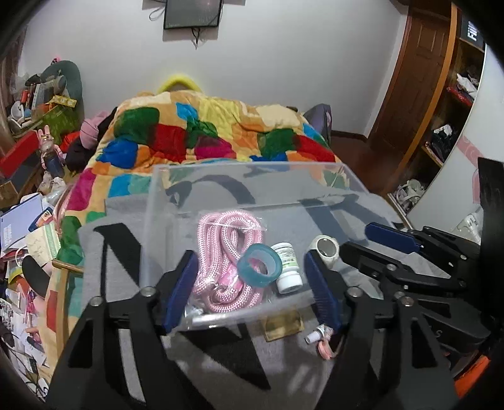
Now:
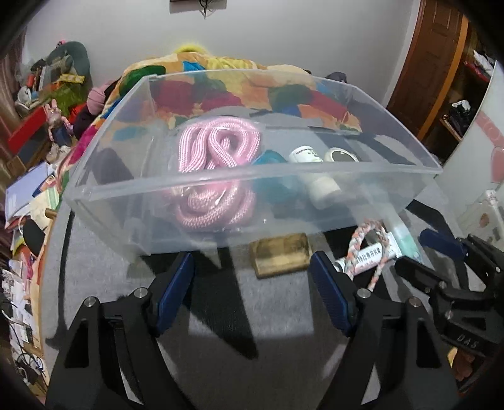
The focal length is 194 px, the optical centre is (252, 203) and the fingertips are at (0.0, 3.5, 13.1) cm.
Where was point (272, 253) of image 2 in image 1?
[276, 326]
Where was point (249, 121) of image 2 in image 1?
[253, 214]
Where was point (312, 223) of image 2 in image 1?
[303, 299]
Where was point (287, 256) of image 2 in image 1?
[286, 327]
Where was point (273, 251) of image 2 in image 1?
[276, 325]
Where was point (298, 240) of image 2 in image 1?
[293, 316]
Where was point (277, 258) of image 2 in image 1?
[279, 329]
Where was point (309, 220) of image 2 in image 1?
[301, 297]
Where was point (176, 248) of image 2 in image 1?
[208, 325]
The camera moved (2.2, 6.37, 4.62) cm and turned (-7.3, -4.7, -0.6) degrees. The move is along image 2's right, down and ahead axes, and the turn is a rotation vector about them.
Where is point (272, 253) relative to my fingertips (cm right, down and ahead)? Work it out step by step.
Match in image 1: (276, 326)
Lens distortion: too large to triangulate
Depth ≈ 12.1 cm
Right of the camera = (x − centre x) × depth ÷ focal length = (272 − 252) × 12.1 ÷ 194 = 1.2 cm
Down from the camera = (y − centre y) × depth ÷ focal length = (253 − 203) × 12.1 ÷ 194 = 3.1 cm
Offset = (right, down, depth) − fingertips = (1.2, 3.1, 12.1) − (0.0, 3.5, 13.1) = (1.2, -0.4, -1.0) cm
Would closing now pinch that exact spot? yes
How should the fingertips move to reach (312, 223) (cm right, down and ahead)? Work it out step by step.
Match in image 1: (303, 299)
Lens distortion: too large to triangulate
Depth ≈ 12.5 cm
Right of the camera = (x − centre x) × depth ÷ focal length = (312 − 252) × 12.5 ÷ 194 = 3.9 cm
Down from the camera = (y − centre y) × depth ÷ focal length = (223 − 203) × 12.5 ÷ 194 = 1.3 cm
Offset = (right, down, depth) − fingertips = (3.9, 1.3, 12.5) − (0.0, 3.5, 13.1) = (3.9, -2.2, -0.6) cm
Would closing now pinch that exact spot? no
